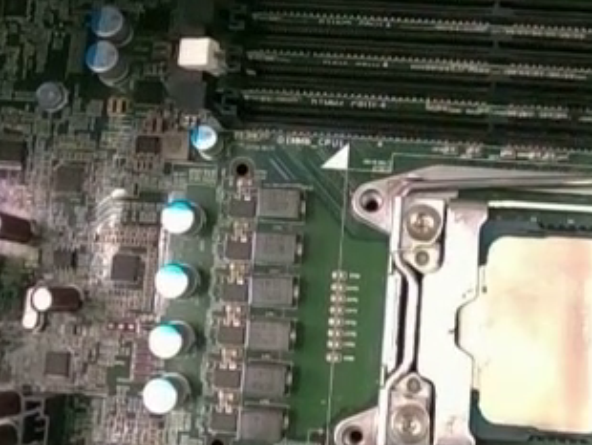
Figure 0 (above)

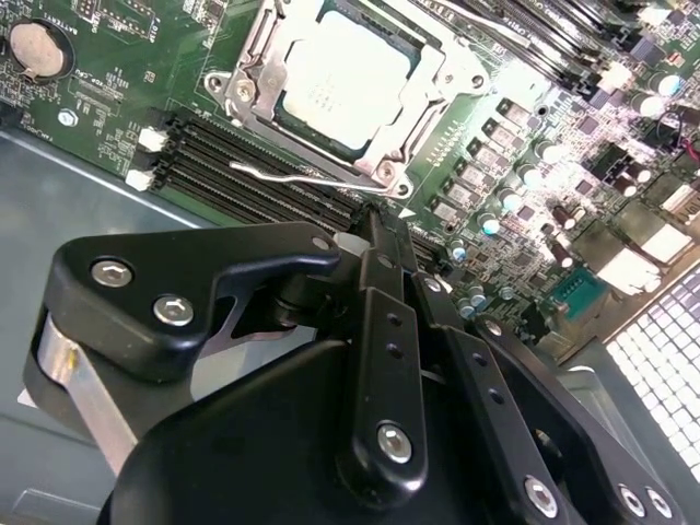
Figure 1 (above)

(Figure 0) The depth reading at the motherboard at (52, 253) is nineteen centimetres.
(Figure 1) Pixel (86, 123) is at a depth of nineteen centimetres.
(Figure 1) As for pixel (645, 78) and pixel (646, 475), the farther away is pixel (645, 78).
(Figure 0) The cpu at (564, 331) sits seventeen centimetres from the camera.
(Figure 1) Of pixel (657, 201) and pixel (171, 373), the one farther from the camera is pixel (657, 201).
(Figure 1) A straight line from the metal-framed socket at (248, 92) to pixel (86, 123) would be eight centimetres long.
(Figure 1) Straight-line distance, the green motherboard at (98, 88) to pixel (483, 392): twenty centimetres.
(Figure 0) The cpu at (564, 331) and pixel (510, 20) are eight centimetres apart.
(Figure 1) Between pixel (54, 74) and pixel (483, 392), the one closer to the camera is pixel (483, 392).
